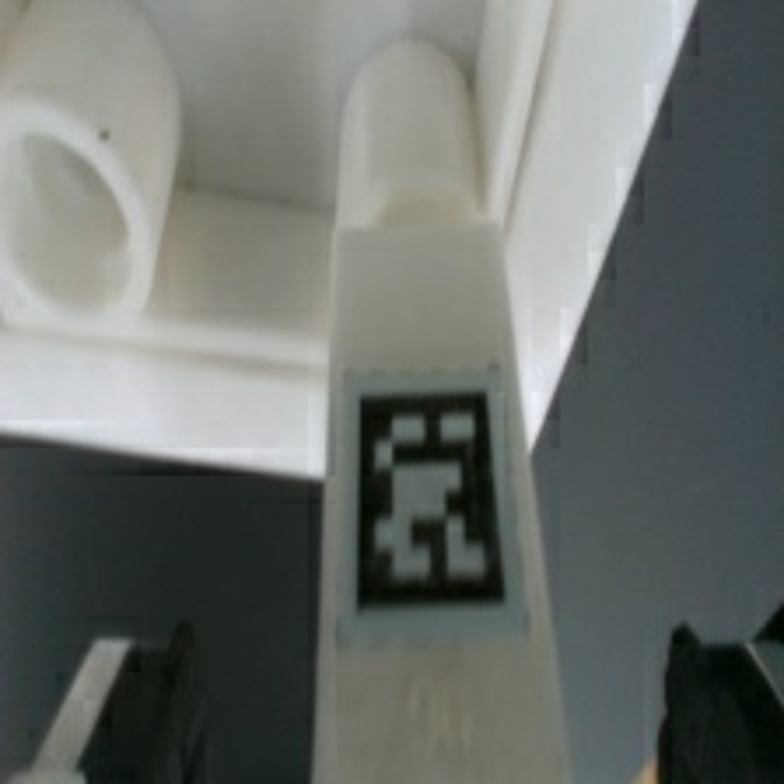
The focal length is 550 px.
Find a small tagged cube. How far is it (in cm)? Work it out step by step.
Location: (432, 551)
Edge pixels: (348, 509), (509, 501)
Size in pixels = √((509 − 348)² + (509 − 501)²) = 161 px
Actual size ≈ 2.3 cm
Depth = focal length × actual size ÷ size in pixels = 550 × 2.3 ÷ 161 = 7.9 cm
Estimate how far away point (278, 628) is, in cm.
23.6
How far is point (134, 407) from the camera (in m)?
0.127
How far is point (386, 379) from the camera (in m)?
0.088
